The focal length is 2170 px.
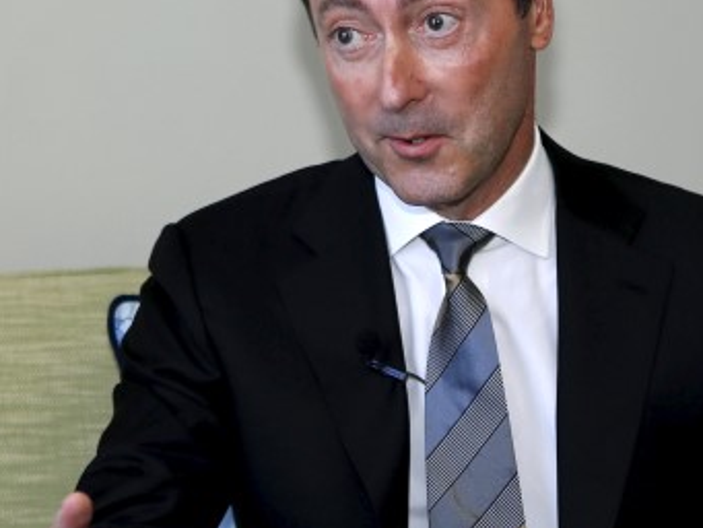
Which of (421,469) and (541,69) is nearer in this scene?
(421,469)

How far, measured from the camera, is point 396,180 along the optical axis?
6.64ft

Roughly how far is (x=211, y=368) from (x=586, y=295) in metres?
0.36

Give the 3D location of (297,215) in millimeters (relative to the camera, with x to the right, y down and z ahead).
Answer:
(-52, -47, 2125)

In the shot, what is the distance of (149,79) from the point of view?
2.76 m

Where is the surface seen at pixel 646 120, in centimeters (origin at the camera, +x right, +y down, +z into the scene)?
(41, -20, 305)

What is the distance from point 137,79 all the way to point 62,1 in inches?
5.3

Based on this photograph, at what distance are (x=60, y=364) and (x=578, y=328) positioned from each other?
2.01 ft

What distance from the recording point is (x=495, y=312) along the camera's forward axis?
80.7 inches

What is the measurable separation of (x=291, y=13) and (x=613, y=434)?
1.03 metres

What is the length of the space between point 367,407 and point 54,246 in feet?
2.76

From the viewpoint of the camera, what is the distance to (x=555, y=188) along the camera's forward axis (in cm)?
214

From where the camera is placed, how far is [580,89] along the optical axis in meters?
3.02

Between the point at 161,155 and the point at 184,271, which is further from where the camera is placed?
the point at 161,155

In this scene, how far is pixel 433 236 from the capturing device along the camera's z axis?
2.06 m

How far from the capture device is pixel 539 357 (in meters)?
2.03

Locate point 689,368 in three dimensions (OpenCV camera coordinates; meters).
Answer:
(0.31, 0.10, 2.02)

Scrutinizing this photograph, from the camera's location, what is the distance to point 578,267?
2057 mm

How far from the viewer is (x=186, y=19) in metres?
2.77

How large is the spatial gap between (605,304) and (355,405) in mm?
257

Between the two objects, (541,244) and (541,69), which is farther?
(541,69)
